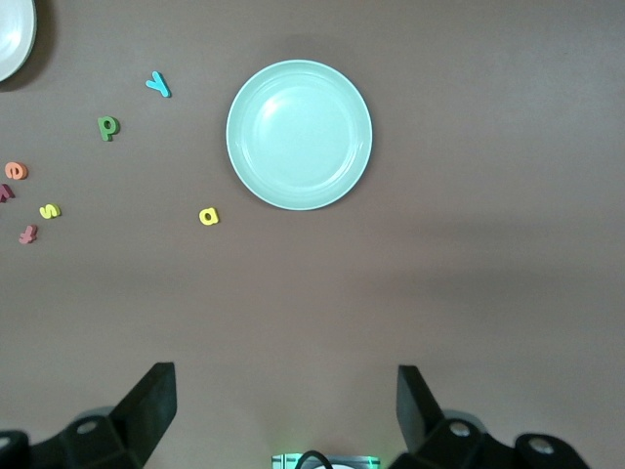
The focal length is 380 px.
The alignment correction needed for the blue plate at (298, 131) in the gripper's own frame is 0.9 centimeters left and 16.3 centimeters up.
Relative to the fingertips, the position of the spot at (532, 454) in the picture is lower.
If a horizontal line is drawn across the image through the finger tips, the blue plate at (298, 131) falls above it.
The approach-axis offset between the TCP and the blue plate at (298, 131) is 38.8 centimeters.
